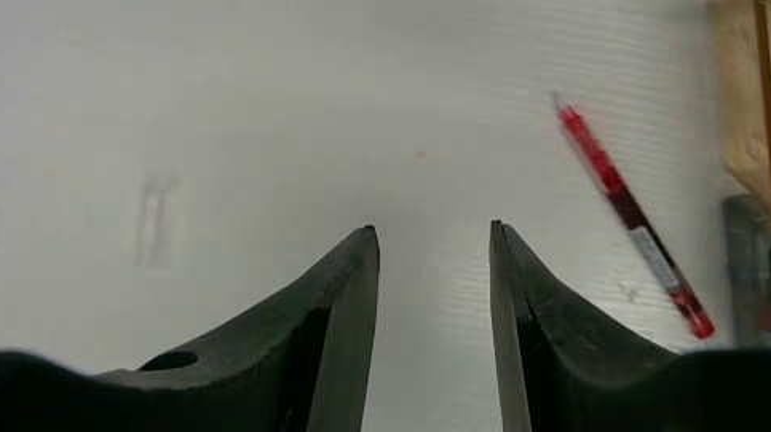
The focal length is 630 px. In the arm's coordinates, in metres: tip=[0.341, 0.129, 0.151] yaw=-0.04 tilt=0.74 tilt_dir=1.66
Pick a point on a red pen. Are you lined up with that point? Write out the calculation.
Red pen: at (645, 238)
Going straight down, the gripper lands at: (477, 161)
Error right in the picture ≈ 0.071 m
Error up in the picture ≈ -0.033 m
Picture right, in the arm's axes = (cos(yaw), sin(yaw)) = (cos(-0.04), sin(-0.04)) = (0.999, -0.040)
Picture up, in the arm's axes = (-sin(yaw), cos(yaw)) = (0.040, 0.999)
Move = error right × picture right + error up × picture up = 0.071 × (0.999, -0.040) + (-0.033) × (0.040, 0.999) = (0.070, -0.036) m
New position = tip + move = (0.341, 0.129) + (0.070, -0.036) = (0.411, 0.093) m
Length of the move = √(0.070² + (-0.036)²) = 0.079 m
Lined up (within 0.02 m)? 0.079 ≥ 0.02, so no
